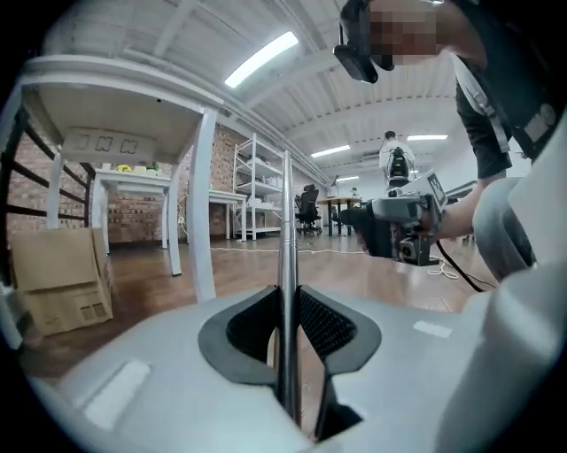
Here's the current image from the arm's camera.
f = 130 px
Find the depth of the spot at column 356, row 150. Around 3.66 m
Quick one: depth of the spot at column 243, row 172? Around 2.56 m
Based on this photo, what's the distance between the spot at column 275, row 111 and the spot at column 233, row 106? Around 1.04 m
How far back from the lens is the spot at column 174, row 200? Around 0.61 m
Is it the case that the spot at column 323, row 252 is closer to the camera than the spot at column 275, row 111? Answer yes or no. Yes
Could you tell me how far apart the spot at column 356, row 150 and the spot at column 323, row 252 really are? Around 4.11 m
